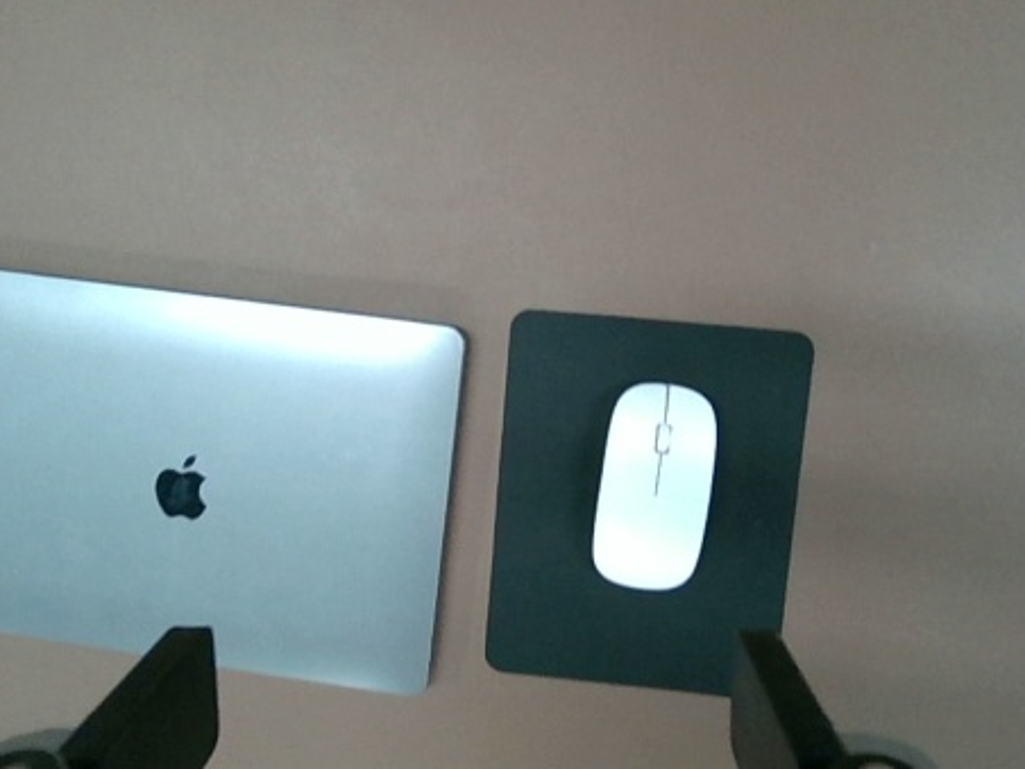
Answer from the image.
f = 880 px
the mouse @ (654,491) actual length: 11 centimeters
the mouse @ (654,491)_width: 6 centimeters
